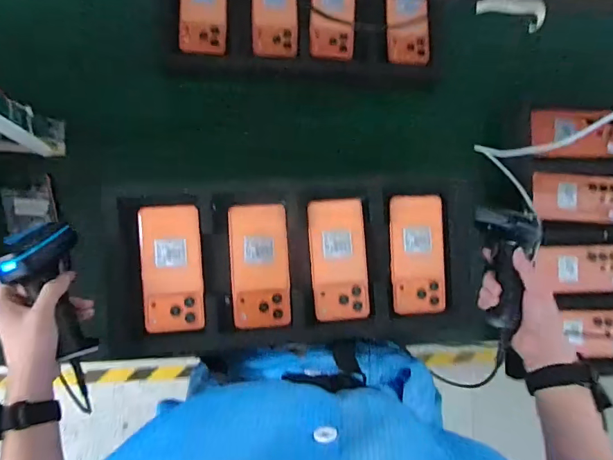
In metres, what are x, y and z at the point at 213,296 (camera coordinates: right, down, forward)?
(-0.123, 0.088, 0.556)

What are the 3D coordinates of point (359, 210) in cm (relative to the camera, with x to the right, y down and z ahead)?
(7.4, -2.6, 58.0)

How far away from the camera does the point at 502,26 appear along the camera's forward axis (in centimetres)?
69.5

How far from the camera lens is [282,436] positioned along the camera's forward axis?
1.180 ft

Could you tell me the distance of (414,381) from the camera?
20.93 inches

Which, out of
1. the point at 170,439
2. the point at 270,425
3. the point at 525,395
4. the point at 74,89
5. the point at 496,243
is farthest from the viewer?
the point at 74,89

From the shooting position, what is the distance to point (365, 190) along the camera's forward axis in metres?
0.58

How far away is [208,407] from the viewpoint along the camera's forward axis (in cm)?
38.6

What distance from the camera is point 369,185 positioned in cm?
58.1

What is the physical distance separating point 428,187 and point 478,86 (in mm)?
287

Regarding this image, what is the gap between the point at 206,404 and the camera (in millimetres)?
392

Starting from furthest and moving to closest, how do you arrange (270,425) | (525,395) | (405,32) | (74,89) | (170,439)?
(405,32) > (74,89) > (525,395) > (270,425) > (170,439)

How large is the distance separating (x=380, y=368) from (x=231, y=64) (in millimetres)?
529

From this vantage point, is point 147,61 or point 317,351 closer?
point 317,351

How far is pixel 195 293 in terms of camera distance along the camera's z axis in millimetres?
553

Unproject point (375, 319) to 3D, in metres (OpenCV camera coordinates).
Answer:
(0.094, 0.122, 0.574)

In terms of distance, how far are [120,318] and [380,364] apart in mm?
341

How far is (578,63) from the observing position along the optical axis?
0.65m

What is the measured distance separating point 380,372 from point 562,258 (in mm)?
414

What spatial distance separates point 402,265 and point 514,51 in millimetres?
421

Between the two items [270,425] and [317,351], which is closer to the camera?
[270,425]

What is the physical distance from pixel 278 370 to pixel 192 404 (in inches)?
5.33

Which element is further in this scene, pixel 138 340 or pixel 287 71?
pixel 287 71
